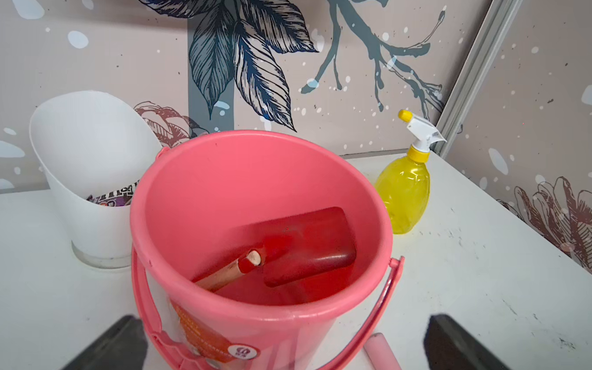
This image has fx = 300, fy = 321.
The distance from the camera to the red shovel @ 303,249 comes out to 0.292 m.
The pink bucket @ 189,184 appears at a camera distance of 0.296 m.
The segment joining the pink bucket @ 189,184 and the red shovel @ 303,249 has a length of 0.128 m.
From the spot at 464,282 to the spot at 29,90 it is 0.695 m.
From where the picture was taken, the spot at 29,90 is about 0.409 m away.
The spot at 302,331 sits 0.204 m from the camera.
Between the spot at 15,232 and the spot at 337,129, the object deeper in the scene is the spot at 337,129.
